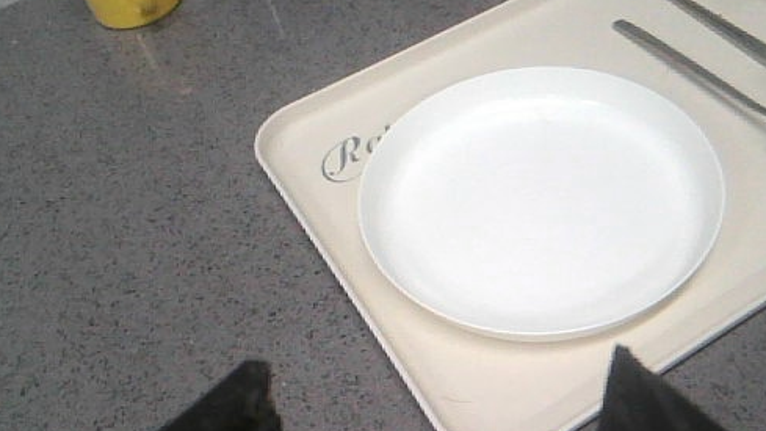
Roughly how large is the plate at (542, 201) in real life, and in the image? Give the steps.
Real span ≈ 18.2 cm
Opposite edges: (359, 203), (722, 203)
Span in pixels = 722 − 359 = 363 px
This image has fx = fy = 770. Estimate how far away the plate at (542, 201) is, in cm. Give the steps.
Depth = focal length × real span ÷ span in pixels = 770 × 18.2 ÷ 363 = 38.6 cm
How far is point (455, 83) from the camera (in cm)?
44.7
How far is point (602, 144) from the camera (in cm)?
42.7
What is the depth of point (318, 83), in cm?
50.0
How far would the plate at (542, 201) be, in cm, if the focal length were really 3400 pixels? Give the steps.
Depth = focal length × real span ÷ span in pixels = 3400 × 18.2 ÷ 363 = 170.5 cm
